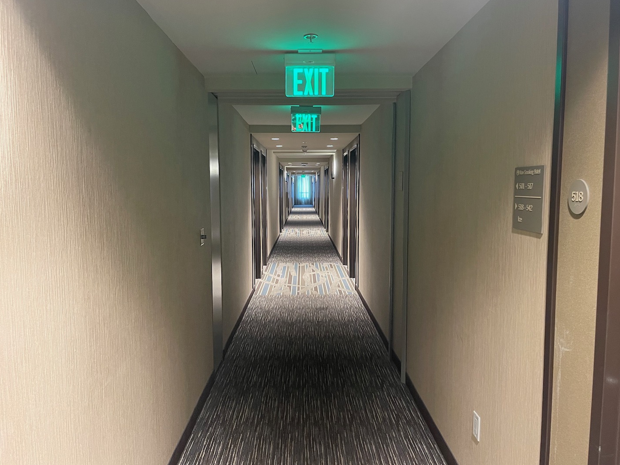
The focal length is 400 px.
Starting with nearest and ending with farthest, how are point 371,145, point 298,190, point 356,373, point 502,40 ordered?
point 502,40
point 356,373
point 371,145
point 298,190

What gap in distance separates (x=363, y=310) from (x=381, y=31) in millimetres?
3678

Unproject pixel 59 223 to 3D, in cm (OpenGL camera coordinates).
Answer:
(-77, 3, -122)

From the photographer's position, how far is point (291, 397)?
3012 mm

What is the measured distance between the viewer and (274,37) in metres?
2.20

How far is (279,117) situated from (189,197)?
8.92 ft

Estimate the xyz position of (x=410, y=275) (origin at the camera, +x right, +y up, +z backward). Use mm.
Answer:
(791, -339, -3137)

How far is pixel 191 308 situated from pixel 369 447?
1423mm

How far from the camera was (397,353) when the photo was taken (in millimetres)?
3477

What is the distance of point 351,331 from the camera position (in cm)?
438

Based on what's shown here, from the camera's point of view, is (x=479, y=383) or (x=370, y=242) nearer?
(x=479, y=383)

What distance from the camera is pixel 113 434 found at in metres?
1.58

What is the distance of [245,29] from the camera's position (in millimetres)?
2087

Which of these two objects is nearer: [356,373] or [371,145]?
[356,373]

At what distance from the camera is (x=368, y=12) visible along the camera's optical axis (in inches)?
75.1

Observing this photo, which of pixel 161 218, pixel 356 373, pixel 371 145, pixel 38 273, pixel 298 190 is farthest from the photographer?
pixel 298 190

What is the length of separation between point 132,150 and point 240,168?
3083 mm

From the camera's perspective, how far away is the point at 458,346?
2193 millimetres

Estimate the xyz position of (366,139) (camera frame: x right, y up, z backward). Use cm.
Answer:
(74, 124, -527)

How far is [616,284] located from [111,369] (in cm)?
174

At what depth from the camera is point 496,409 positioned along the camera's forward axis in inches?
69.7

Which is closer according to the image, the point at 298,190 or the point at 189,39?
the point at 189,39

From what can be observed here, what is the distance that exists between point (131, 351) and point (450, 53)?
2.26 metres
